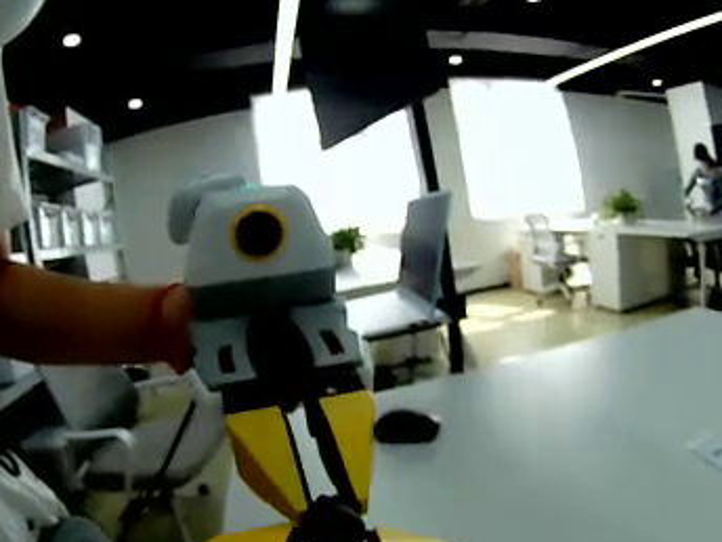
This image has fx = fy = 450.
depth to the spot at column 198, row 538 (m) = 1.36
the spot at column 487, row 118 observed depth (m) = 4.91
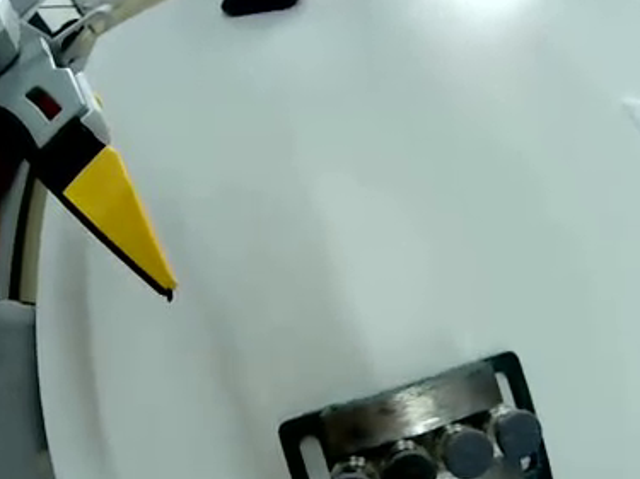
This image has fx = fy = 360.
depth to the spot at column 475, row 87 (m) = 0.27
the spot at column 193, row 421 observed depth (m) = 0.18
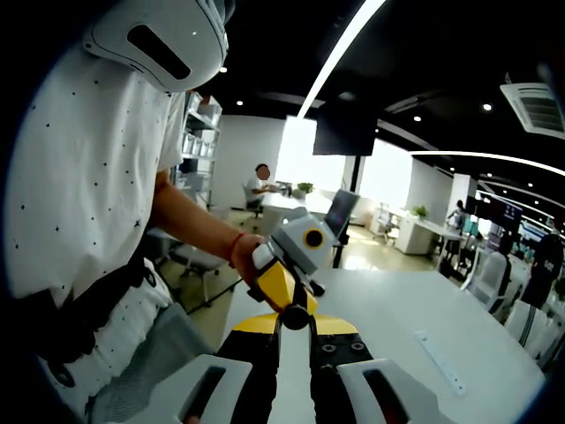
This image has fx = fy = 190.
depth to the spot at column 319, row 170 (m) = 4.27
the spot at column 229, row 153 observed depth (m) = 3.94
